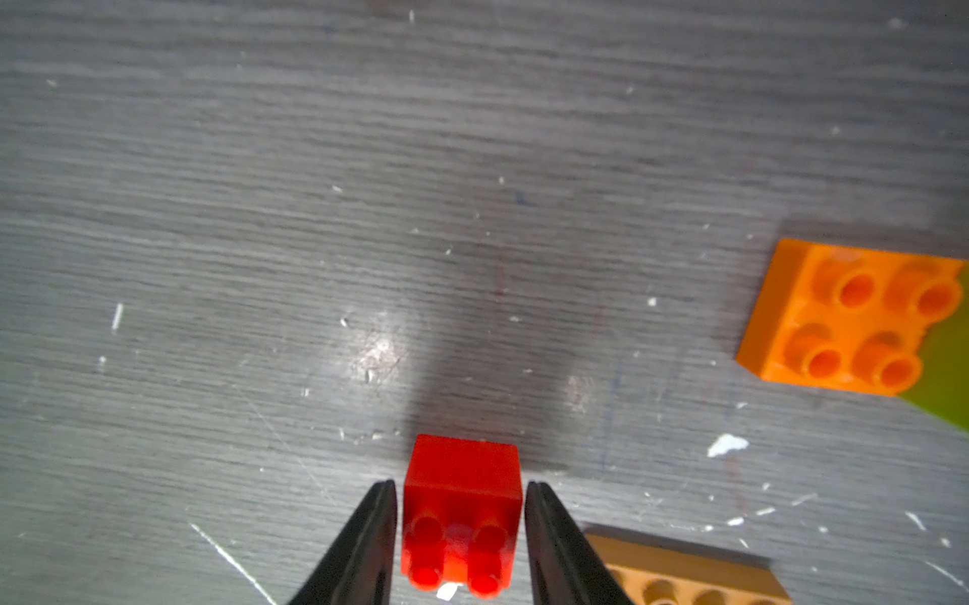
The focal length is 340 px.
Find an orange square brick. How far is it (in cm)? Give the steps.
Location: (849, 305)
Edges: (841, 389), (858, 248)
Apparent size = sqrt((858 - 841)**2 + (389 - 248)**2) = 142 px
Physical size ~ 3.1 cm
Depth = focal length * physical size / apparent size = 340 * 3.1 / 142 = 7.4 cm
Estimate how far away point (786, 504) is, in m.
0.103
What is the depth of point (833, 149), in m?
0.075
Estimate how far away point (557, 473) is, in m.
0.106
